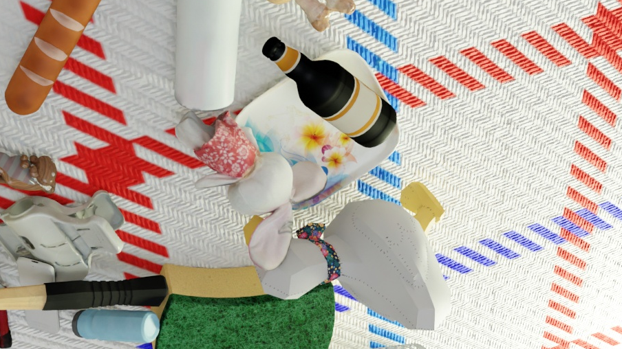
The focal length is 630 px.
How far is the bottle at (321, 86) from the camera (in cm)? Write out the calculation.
Edges: (264, 43), (389, 135)
Physical size ~ 17.3 cm
Size in pixels = sqrt((389 - 264)**2 + (135 - 43)**2) = 155 px
Distance = focal length * physical size / size in pixels = 630 * 17.3 / 155 = 70.3 cm
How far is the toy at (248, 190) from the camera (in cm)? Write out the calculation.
Edges: (183, 115), (316, 193)
Physical size ~ 17.5 cm
Size in pixels = sqrt((316 - 183)**2 + (193 - 115)**2) = 154 px
Distance = focal length * physical size / size in pixels = 630 * 17.5 / 154 = 71.6 cm
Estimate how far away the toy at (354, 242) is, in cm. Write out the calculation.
Edges: (255, 270), (441, 270)
Physical size ~ 23.4 cm
Size in pixels = 441 - 255 = 186 px
Distance = focal length * physical size / size in pixels = 630 * 23.4 / 186 = 79.3 cm
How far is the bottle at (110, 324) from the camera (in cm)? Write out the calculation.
Edges: (71, 323), (159, 327)
Physical size ~ 11.5 cm
Size in pixels = sqrt((159 - 71)**2 + (327 - 323)**2) = 88 px
Distance = focal length * physical size / size in pixels = 630 * 11.5 / 88 = 82.3 cm
